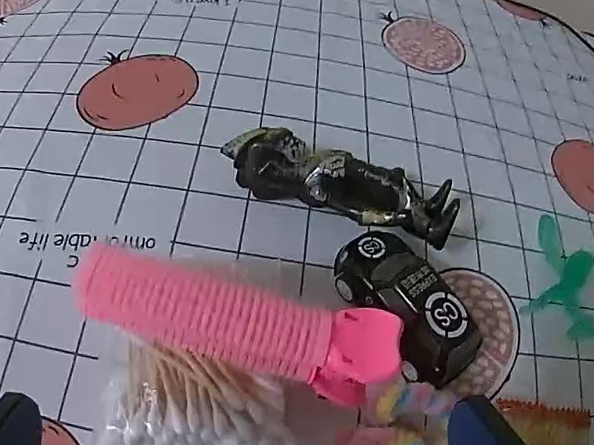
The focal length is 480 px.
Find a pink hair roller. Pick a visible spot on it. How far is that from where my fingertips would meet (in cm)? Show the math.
Where the fingertips would meet: at (240, 387), depth ~ 13.1 cm
Pink hair roller: at (172, 304), depth ~ 14.5 cm
Forward = object depth - fingertip depth = 14.5 - 13.1 = 1.4 cm
Right of the fingertips ~ -2.1 cm
Down from the fingertips ~ -2.2 cm
Total distance = sqrt(forward**2 + right**2 + down**2) = sqrt(1.4**2 + (-2.1)**2 + (-2.2)**2) = 3.3 cm
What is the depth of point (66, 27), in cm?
29.1
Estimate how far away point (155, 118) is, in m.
0.250
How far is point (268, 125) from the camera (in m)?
0.251
